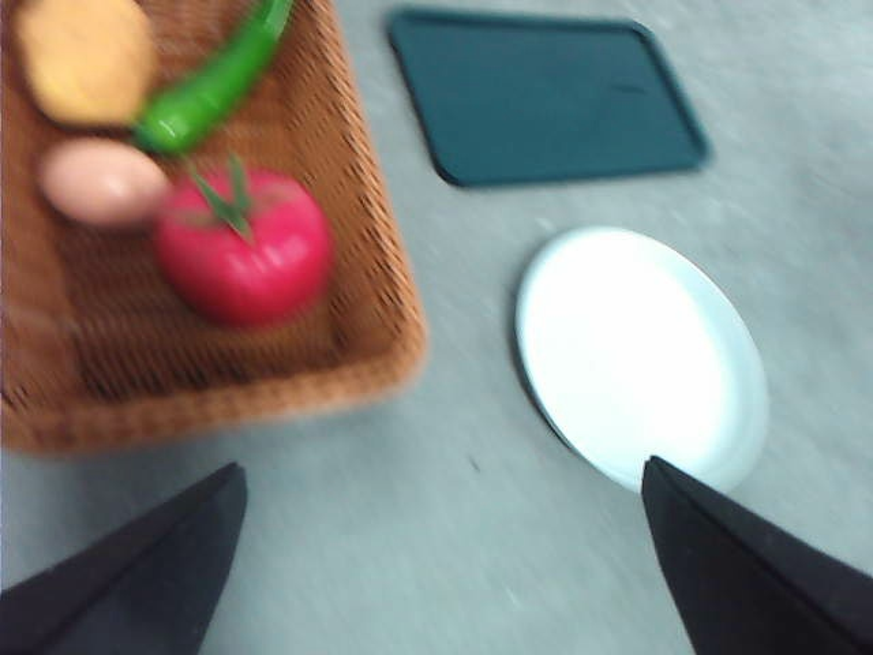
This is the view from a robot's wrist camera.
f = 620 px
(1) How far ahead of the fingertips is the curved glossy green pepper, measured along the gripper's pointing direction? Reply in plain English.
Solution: Estimated 28.0 centimeters.
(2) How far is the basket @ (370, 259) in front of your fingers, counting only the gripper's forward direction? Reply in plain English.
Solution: Approx. 22.5 centimeters.
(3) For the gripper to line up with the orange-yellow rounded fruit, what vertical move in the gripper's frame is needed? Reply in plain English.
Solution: Should be 8.9 centimeters up.
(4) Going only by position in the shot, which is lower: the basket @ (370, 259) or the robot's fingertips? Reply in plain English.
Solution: The robot's fingertips are lower in the shot.
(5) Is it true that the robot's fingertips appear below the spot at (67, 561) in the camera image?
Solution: No.
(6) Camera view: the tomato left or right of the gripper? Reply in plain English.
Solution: My answer: left.
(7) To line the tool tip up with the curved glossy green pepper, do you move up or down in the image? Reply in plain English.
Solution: Up, as the camera sees it.
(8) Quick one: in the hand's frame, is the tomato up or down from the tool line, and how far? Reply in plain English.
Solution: 0.5 centimeters up in the tool frame.
